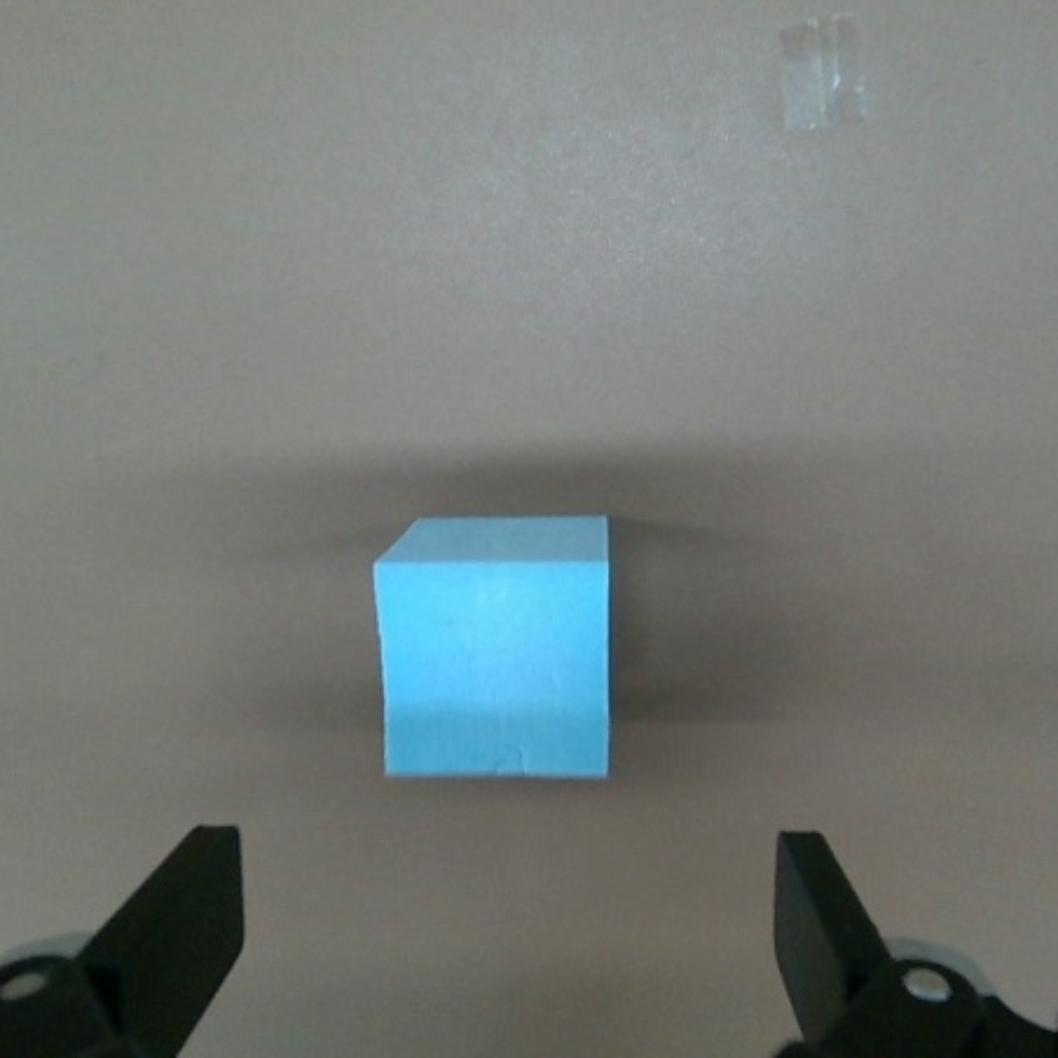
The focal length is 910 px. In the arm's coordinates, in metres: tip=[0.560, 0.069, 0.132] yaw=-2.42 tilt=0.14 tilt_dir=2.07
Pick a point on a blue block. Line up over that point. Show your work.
Blue block: at (492, 607)
Where the gripper would land: (538, 681)
Offset right in the image ~ -0.011 m
Offset up in the image ~ 0.021 m
Image right, in the arm's axes = (cos(yaw), sin(yaw)) = (cos(-2.42), sin(-2.42)) = (-0.751, -0.661)
Image up, in the arm's axes = (-sin(yaw), cos(yaw)) = (0.661, -0.751)
Move = offset right * image right + offset up * image up = -0.011 * (-0.751, -0.661) + 0.021 * (0.661, -0.751) = (0.022, -0.009) m
Goal = tip + move = (0.560, 0.069) + (0.022, -0.009) = (0.582, 0.060) m
Length of the move = sqrt(0.022**2 + (-0.009)**2) = 0.024 m
Lined up before moving (within 0.02 m)? 0.024 >= 0.02, so no
